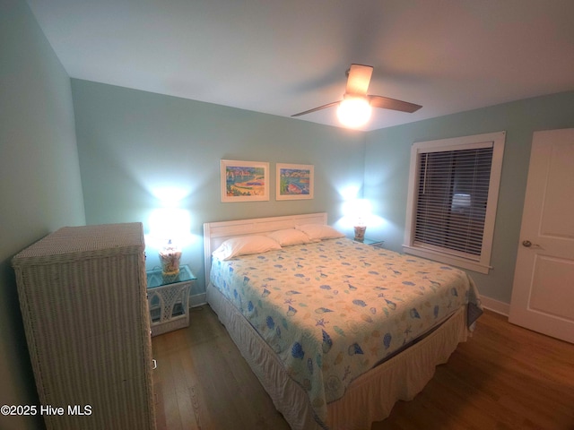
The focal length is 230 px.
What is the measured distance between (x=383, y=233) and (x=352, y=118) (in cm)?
274

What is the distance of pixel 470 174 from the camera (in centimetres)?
312

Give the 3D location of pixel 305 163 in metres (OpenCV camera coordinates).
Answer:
(0.29, -0.81, 3.67)

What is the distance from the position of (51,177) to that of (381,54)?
2323 mm

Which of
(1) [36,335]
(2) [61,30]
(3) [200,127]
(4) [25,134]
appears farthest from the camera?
(3) [200,127]

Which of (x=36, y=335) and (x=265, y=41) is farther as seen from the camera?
(x=265, y=41)

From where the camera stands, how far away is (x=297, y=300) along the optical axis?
1.70 m

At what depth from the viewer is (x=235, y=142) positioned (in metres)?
3.02

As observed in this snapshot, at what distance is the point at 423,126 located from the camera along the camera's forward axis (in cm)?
346

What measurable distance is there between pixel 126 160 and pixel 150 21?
1468 mm

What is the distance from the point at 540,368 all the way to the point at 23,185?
12.5 feet

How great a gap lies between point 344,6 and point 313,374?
198 cm

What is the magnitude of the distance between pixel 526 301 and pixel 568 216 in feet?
3.27

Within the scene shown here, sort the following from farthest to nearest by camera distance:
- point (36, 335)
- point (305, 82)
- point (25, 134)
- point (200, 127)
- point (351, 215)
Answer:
point (351, 215) → point (200, 127) → point (305, 82) → point (25, 134) → point (36, 335)

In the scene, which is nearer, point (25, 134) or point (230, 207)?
point (25, 134)

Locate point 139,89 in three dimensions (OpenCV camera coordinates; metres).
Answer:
(-1.51, -1.29, 2.39)

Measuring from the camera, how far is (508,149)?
8.90ft

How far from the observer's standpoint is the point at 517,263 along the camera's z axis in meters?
2.67

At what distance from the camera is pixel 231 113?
2.94 meters

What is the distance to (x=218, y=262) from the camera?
2654 millimetres

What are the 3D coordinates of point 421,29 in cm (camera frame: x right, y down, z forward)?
(81, -112, 141)

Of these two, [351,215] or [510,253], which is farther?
[351,215]

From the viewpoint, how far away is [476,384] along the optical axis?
1.88 meters
